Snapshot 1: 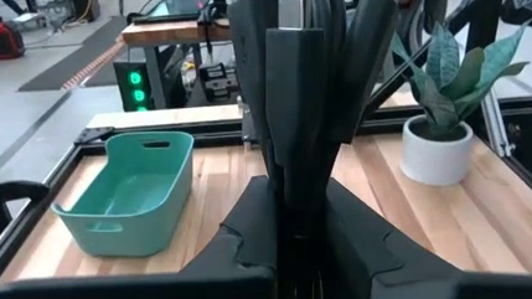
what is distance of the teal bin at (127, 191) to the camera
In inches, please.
The teal bin at (127, 191) sits about 25.1 inches away.
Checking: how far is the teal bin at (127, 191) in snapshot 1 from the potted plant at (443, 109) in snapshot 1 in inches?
Around 19.2 inches, point to point.
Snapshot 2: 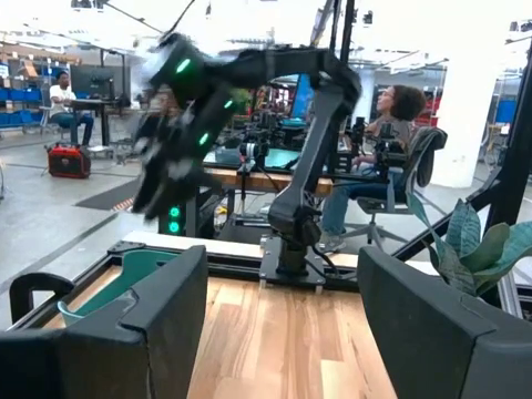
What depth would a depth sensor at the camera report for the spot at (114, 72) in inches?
It's 199.5 inches away.
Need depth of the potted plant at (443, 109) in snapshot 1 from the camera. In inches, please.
21.7 inches, roughly.
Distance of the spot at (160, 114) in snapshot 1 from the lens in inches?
Close to 33.9 inches.
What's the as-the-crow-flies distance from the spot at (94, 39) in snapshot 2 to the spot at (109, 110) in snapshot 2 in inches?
About 38.3 inches, straight-line.
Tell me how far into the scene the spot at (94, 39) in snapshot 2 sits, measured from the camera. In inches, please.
The camera is 194.9 inches from the spot at (94, 39) in snapshot 2.
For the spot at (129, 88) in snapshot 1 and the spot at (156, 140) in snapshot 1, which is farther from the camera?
The farther one is the spot at (129, 88) in snapshot 1.
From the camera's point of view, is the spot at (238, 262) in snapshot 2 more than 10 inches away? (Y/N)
Y.
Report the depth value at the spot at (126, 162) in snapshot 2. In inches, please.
The depth is 214.7 inches.
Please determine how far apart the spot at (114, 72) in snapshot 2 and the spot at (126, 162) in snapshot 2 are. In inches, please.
approx 51.2 inches
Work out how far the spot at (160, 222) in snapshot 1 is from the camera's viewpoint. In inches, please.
Looks like 19.6 inches.
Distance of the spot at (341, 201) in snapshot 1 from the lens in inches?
It's about 3.6 inches away.
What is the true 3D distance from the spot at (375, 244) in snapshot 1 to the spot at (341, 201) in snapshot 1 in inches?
Roughly 0.8 inches in a straight line.
